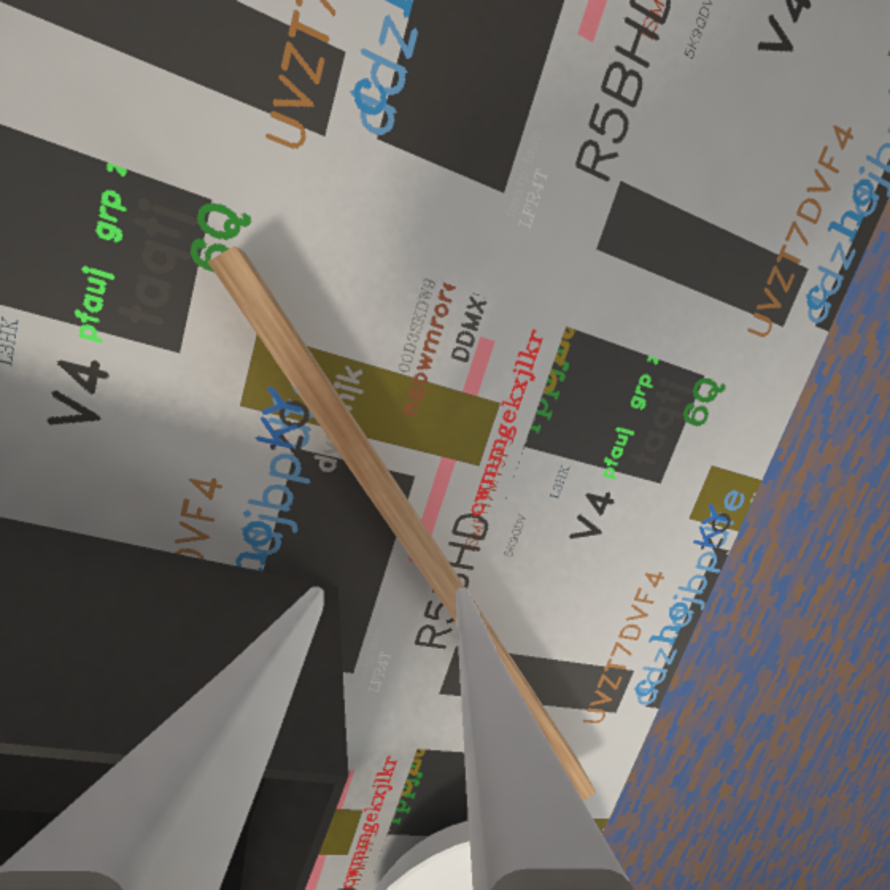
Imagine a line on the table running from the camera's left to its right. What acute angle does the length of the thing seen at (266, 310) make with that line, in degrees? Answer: 60°.
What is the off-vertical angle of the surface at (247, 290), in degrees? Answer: 90°.
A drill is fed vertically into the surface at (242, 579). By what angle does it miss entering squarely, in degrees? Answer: 90°.
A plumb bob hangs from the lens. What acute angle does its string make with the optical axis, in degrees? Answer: 20°.
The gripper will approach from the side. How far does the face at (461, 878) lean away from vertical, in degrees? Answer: 90°.
